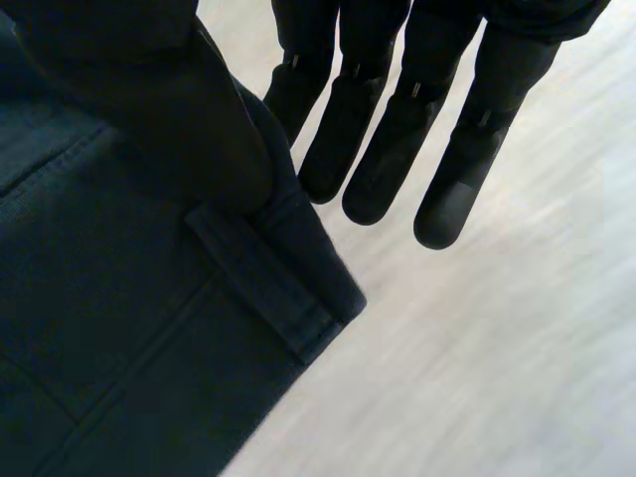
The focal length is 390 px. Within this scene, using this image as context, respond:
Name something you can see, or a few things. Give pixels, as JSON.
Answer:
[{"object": "waistband", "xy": [298, 248]}]

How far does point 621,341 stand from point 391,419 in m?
0.313

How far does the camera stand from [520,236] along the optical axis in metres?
0.542

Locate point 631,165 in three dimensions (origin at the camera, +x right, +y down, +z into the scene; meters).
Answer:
(0.454, -0.100, 0.555)

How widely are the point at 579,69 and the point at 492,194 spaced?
254mm

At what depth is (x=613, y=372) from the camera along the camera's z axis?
1.610ft

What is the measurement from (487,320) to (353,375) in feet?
0.633

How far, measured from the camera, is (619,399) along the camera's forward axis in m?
0.483

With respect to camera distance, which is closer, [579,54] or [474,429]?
[474,429]

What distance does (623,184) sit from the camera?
21.60 inches

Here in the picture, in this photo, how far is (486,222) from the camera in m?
0.551

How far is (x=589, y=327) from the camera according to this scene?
0.506m

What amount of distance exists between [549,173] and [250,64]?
1.617ft

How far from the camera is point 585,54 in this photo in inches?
23.81

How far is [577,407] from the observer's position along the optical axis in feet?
1.591

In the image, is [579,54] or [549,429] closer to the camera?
[549,429]

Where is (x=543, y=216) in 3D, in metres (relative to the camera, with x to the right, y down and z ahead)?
(0.321, -0.027, 0.546)
